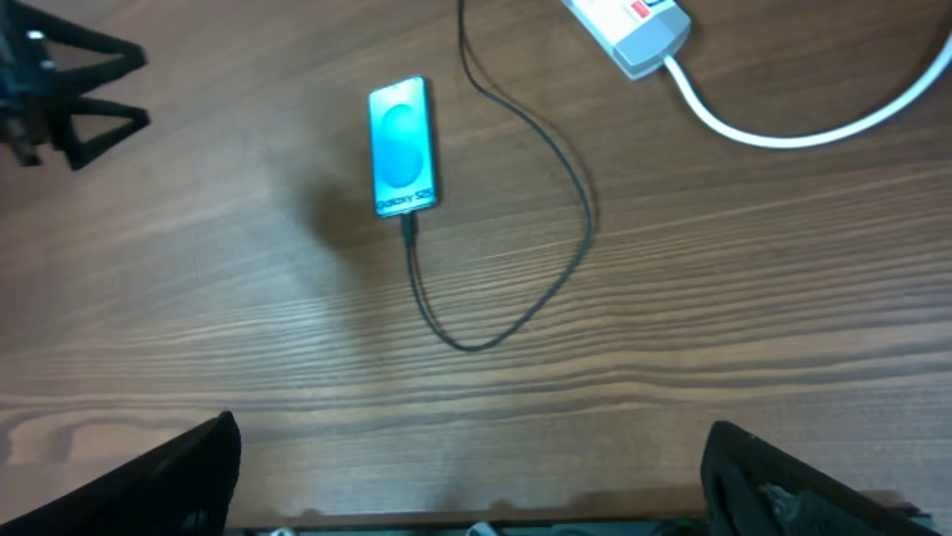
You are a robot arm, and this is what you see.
How far is the phone at (x=402, y=136) from where the fingertips are in inches? Just the number.
Answer:
17.7
How far laterally do the gripper fingers have to travel to be aligned with the white adapter at (x=640, y=29) in inches?
Answer:
right by 5.7
Given the gripper's current pointing direction, how far ahead of the fingertips is the white adapter at (x=640, y=29) in inches? Just the number.
Answer:
15.7
